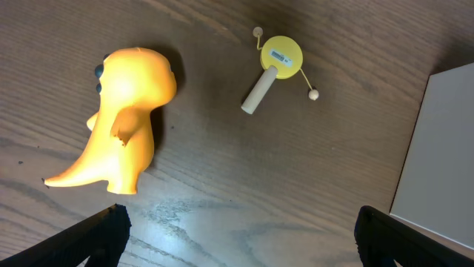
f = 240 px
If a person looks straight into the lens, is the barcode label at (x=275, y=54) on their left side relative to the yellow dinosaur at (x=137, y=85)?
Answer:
Yes
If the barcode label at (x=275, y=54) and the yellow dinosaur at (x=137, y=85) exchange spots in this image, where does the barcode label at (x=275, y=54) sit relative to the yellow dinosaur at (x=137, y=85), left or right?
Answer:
Left
